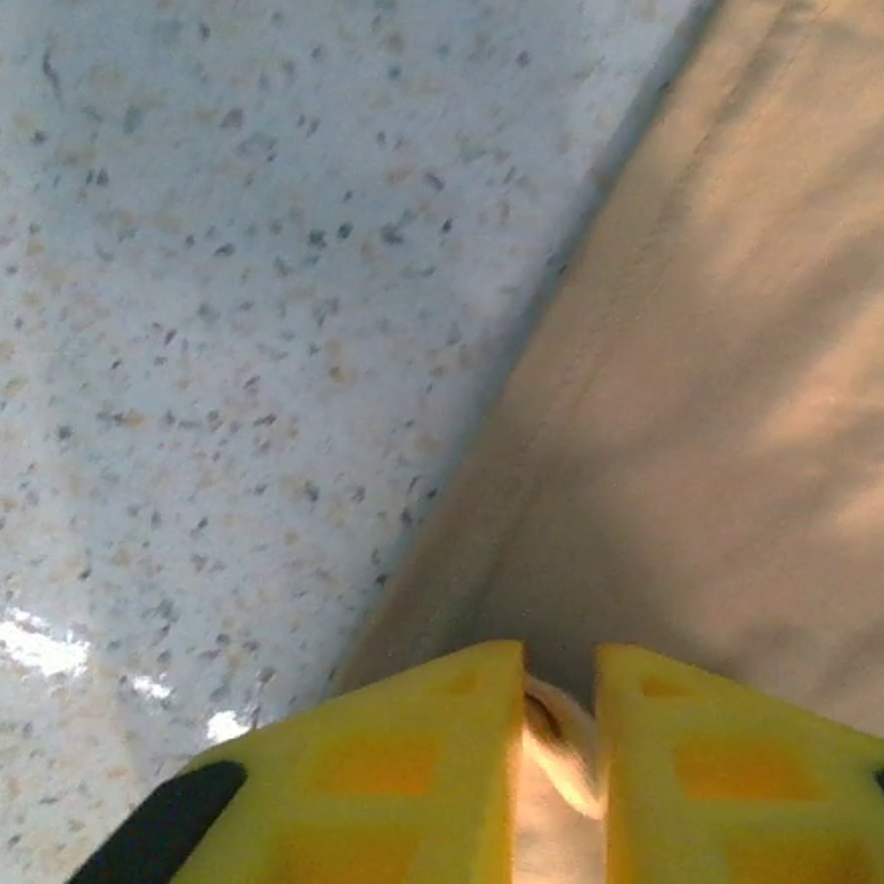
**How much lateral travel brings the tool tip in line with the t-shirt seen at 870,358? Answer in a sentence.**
The arm's lateral step to align the jaws with the t-shirt seen at 870,358 is 6.1 centimeters to the right.

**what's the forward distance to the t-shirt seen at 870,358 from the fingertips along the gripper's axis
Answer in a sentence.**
The t-shirt seen at 870,358 lies ahead of the gripper tips, along the gripper axis, by 7.5 centimeters.

